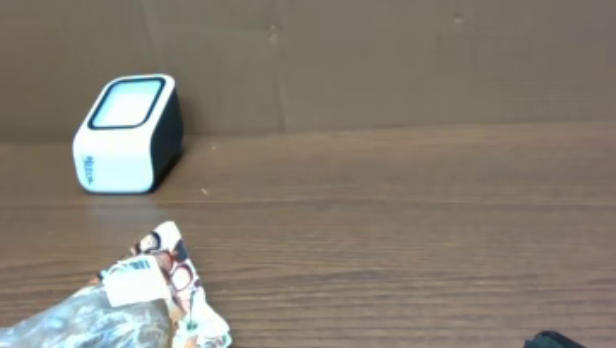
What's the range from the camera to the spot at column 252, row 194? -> 530mm.
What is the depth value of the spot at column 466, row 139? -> 583mm.
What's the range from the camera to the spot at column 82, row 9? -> 633mm.
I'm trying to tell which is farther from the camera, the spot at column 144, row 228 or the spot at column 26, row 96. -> The spot at column 26, row 96.
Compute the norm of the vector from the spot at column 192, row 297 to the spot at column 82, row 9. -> 431mm.
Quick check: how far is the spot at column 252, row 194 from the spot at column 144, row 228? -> 105mm.
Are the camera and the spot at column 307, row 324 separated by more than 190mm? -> Yes.
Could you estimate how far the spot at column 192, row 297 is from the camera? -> 365mm.
